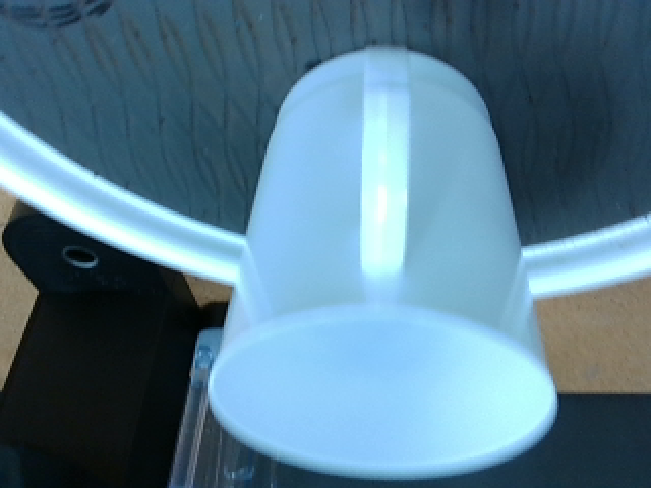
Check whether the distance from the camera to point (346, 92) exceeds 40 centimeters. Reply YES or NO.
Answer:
NO.
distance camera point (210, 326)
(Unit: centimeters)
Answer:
Roughly 59.7 centimeters.
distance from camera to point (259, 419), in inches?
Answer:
Roughly 5.9 inches.
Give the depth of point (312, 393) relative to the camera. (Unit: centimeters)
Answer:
Roughly 16.5 centimeters.
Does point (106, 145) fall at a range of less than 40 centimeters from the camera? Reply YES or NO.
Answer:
YES.
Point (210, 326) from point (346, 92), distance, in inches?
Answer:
Roughly 18.8 inches.
